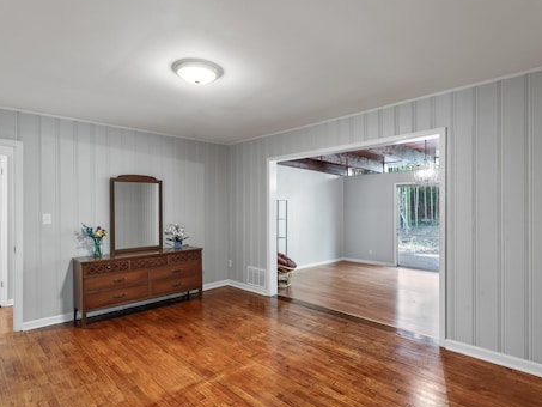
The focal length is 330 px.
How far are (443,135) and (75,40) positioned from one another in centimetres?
322

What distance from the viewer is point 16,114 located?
3.91 meters

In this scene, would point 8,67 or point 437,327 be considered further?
point 437,327

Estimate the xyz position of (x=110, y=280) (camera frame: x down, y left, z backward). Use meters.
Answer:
(0.96, 1.99, -4.19)

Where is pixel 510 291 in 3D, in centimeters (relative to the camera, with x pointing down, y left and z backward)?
(77, -210, -284)

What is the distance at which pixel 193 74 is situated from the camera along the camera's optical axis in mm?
2664

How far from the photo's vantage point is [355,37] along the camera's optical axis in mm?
2216

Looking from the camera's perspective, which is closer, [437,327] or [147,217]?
[437,327]

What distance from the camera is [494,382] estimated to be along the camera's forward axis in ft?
8.50

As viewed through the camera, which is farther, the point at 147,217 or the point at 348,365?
the point at 147,217

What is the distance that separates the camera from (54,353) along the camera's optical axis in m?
3.29

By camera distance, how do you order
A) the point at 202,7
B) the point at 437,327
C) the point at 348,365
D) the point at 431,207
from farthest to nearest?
the point at 431,207, the point at 437,327, the point at 348,365, the point at 202,7

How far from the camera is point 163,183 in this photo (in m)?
5.19

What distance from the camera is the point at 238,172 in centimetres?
583

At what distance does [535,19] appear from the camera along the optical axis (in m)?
1.96

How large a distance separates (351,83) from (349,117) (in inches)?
43.9

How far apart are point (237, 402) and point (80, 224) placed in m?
3.21

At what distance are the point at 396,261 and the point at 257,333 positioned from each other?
528 centimetres

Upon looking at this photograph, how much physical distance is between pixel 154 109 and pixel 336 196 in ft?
19.7

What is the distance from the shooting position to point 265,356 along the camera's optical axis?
3147 millimetres

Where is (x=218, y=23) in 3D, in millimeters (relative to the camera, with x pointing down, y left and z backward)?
(-1117, 324, -2050)

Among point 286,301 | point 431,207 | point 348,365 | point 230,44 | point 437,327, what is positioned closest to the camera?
point 230,44

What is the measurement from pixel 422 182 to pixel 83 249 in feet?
21.6
